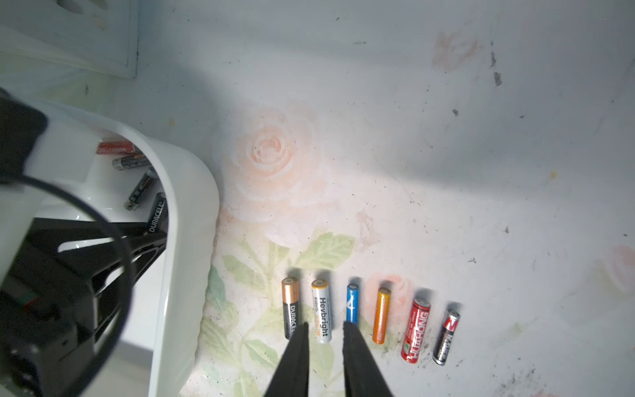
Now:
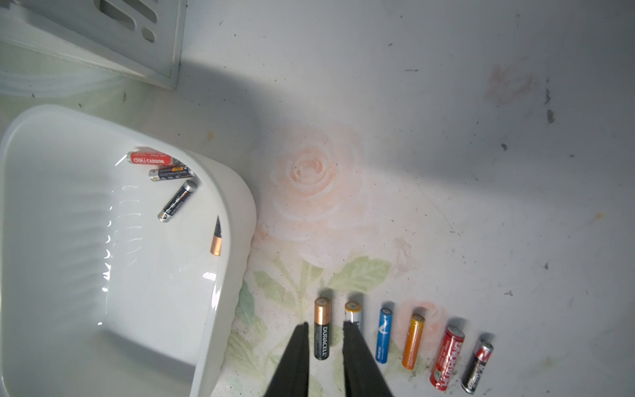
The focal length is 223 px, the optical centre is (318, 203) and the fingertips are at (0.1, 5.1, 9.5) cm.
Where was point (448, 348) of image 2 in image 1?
[415, 319]
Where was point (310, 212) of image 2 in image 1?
[272, 192]
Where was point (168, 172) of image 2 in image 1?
[131, 160]
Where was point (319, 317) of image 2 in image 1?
[286, 296]
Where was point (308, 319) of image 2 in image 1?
[278, 301]
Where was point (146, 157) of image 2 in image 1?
[108, 147]
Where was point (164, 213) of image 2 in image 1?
[129, 201]
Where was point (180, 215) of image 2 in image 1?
[145, 203]
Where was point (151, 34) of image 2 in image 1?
[102, 22]
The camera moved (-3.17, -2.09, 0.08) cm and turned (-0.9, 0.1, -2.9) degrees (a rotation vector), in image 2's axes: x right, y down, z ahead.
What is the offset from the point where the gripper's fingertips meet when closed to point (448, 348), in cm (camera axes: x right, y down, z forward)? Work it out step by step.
In image 1: (415, 319)
Lens distortion: small
With the camera's turn undone = (415, 319) rotated by (0.9, -0.1, 2.9) degrees = (408, 319)
Shift in x = 408 - 448 = -40 px
Pixels from centre = 408 - 318 = 90 px
Depth = (focal length · move right - pixels from centre · move ahead) / shift = (223 · (-3.17) - 90 · 0.08) / (-40) = (-706.91 - 7.2) / (-40) = -714.11 / (-40) = 17.9 cm
Right of the camera ≈ 10.5 cm
Down from the camera ≈ 10.9 cm
Offset = (right, down, depth) - fingertips = (10.5, 10.9, 17.9) - (0.1, 5.1, 9.5) = (10.4, 5.8, 8.4) cm
Between the fingers? no
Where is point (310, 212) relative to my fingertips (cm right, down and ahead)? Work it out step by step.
In image 1: (272, 192)
Lens distortion: small
With the camera's turn undone = (272, 192) rotated by (0.9, -0.1, 2.9) degrees = (272, 186)
Shift in x = 272 - 310 = -38 px
Pixels from centre = 272 - 318 = -46 px
Depth = (focal length · move right - pixels from centre · move ahead) / shift = (223 · (-3.17) - (-46) · 0.08) / (-38) = (-706.91 - (-3.68)) / (-38) = -703.23 / (-38) = 18.5 cm
Right of the camera = (x - centre x) · depth / focal length = (310 - 318) · 18.5 / 223 = -0.7 cm
Down from the camera = (y - centre y) · depth / focal length = (212 - 203) · 18.5 / 223 = 0.7 cm
Offset = (right, down, depth) - fingertips = (-0.7, 0.7, 18.5) - (0.1, 5.1, 9.5) = (-0.8, -4.4, 9.0) cm
Between the fingers? no
